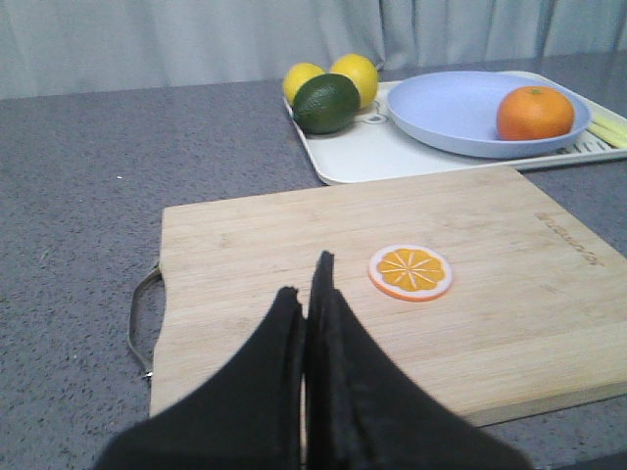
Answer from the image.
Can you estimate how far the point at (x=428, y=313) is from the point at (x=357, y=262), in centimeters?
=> 6.6 cm
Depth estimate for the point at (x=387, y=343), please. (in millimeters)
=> 284 mm
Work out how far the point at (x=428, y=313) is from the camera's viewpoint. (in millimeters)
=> 304 mm
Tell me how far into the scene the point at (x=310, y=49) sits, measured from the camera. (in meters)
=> 0.747 m
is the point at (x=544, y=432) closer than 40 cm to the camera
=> Yes
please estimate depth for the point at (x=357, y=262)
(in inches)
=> 13.7 in
